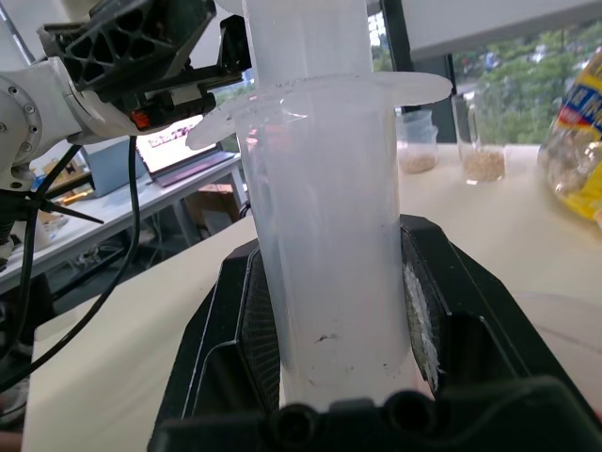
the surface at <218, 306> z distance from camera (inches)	3
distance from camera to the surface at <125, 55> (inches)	5
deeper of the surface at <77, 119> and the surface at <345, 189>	surface at <77, 119>
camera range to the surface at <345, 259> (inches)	3
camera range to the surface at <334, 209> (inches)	3
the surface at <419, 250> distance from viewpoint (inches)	3
